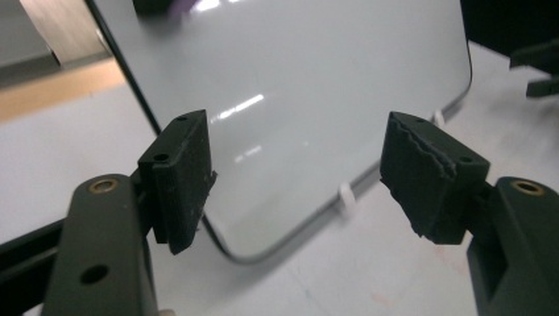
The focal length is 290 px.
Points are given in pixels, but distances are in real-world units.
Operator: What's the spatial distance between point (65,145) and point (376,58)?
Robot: My estimate is 32.5 cm.
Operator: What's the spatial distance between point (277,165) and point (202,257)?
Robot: My estimate is 10.0 cm.
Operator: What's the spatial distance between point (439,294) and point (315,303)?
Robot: My estimate is 10.4 cm.
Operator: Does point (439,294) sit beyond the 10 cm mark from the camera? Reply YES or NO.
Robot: YES
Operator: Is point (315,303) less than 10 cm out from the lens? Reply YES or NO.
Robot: NO
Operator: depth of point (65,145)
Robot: Somewhere near 29.4 cm.
